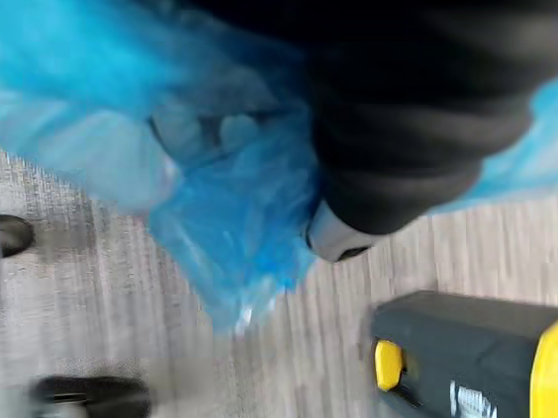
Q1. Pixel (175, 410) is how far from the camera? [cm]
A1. 56 cm

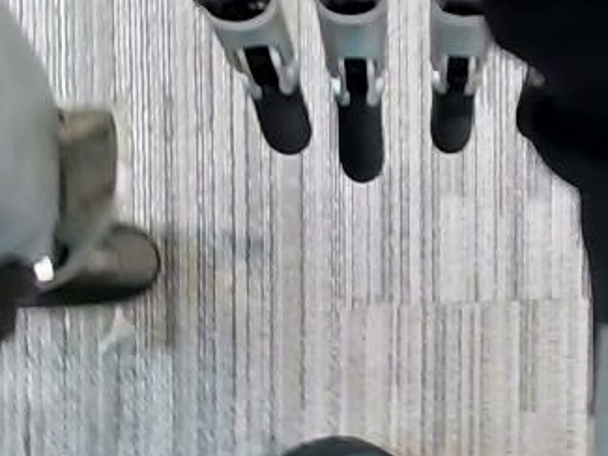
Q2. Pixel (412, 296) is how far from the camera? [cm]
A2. 50 cm

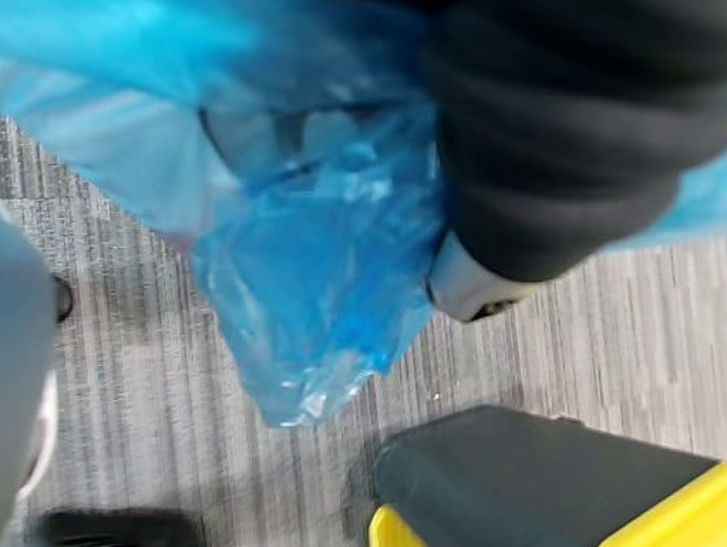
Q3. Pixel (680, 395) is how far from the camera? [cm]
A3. 97 cm

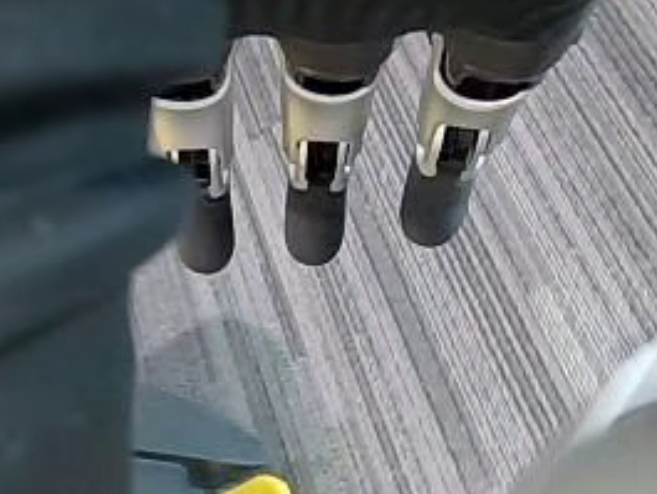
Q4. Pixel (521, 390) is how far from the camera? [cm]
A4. 58 cm

